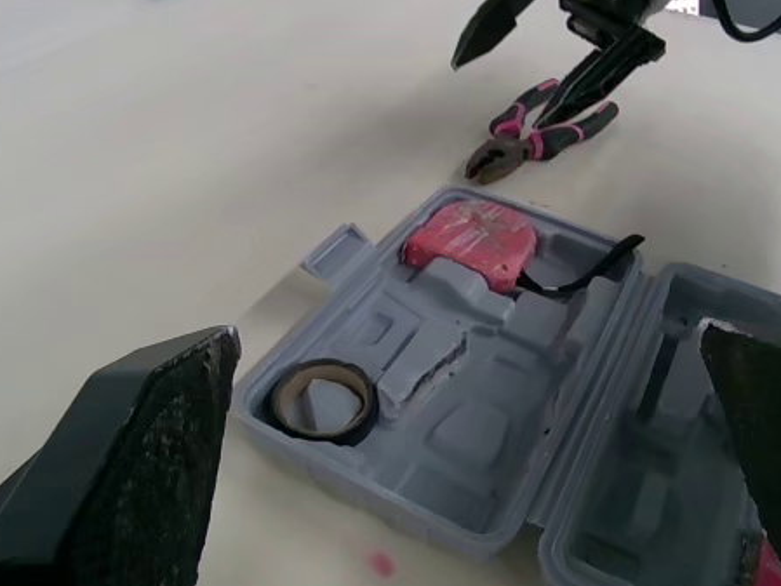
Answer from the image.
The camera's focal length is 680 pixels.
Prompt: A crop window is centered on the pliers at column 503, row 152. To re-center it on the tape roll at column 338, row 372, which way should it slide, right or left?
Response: Left

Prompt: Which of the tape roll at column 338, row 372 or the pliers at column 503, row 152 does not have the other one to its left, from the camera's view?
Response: The tape roll

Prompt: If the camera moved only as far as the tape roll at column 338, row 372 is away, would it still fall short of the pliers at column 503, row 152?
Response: Yes

